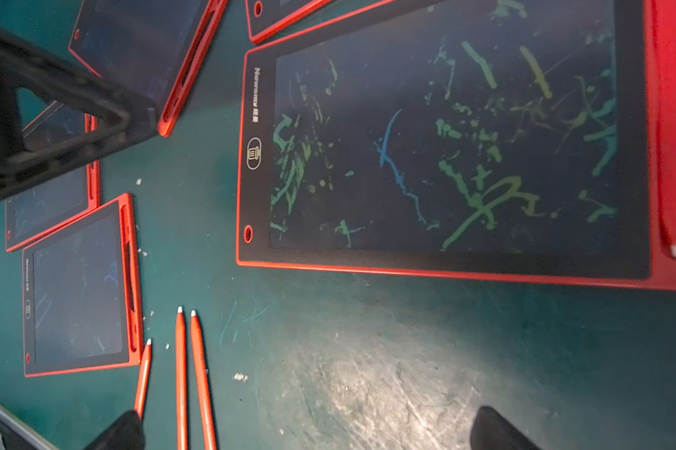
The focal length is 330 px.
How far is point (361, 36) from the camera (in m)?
0.20
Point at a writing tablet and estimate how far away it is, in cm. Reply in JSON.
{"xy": [83, 331], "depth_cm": 33.8}
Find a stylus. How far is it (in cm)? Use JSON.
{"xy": [195, 321], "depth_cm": 25.5}
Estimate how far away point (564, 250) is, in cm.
14.3
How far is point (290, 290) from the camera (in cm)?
21.4
